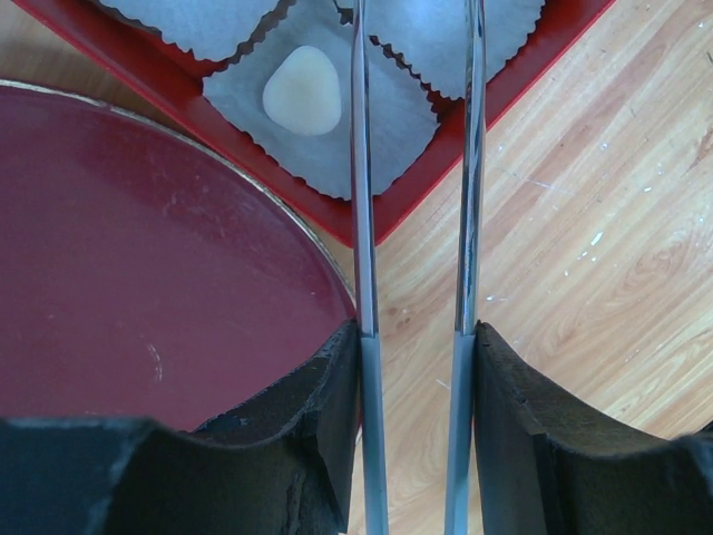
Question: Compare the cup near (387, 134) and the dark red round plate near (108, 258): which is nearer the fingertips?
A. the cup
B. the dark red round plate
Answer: A

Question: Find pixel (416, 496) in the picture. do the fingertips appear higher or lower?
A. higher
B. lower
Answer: A

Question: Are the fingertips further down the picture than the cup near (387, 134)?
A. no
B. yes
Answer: B

